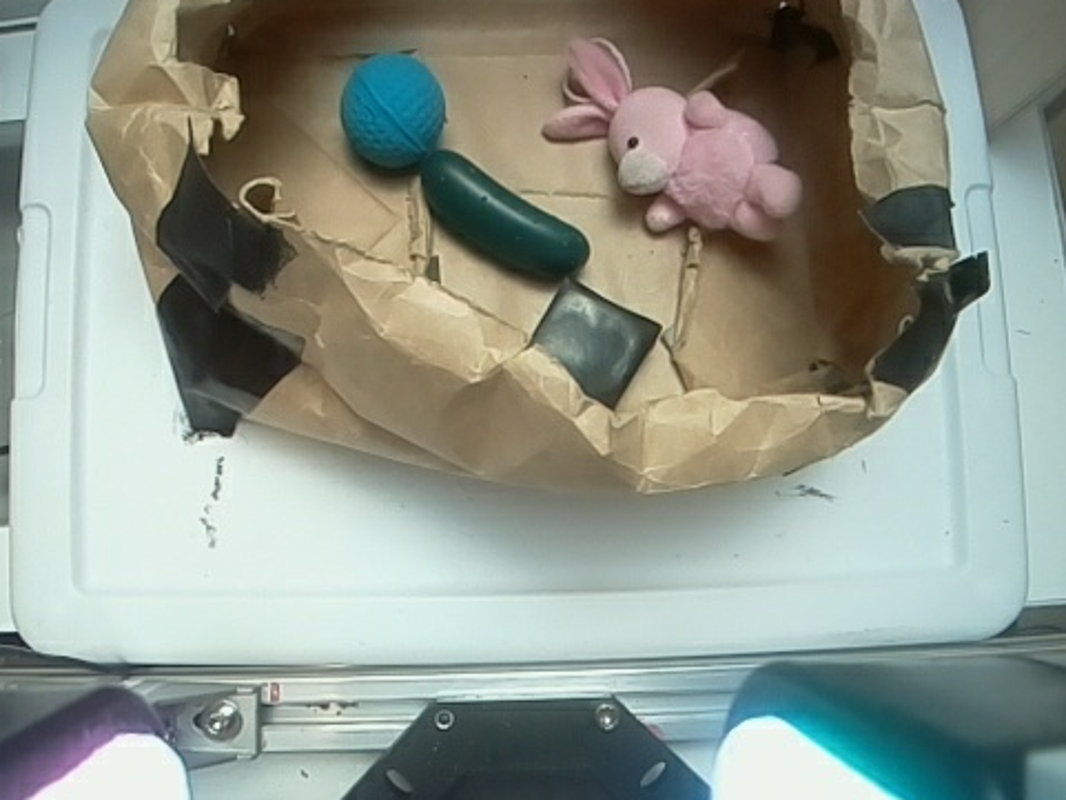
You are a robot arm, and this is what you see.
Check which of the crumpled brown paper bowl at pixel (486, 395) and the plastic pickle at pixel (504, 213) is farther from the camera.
The plastic pickle
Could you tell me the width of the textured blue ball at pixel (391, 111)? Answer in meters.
0.039m
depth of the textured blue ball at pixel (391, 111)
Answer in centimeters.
26.4cm
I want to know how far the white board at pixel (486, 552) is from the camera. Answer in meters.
0.289m
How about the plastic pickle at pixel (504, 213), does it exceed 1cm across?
Yes
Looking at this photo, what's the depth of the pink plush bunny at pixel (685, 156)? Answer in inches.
10.5in
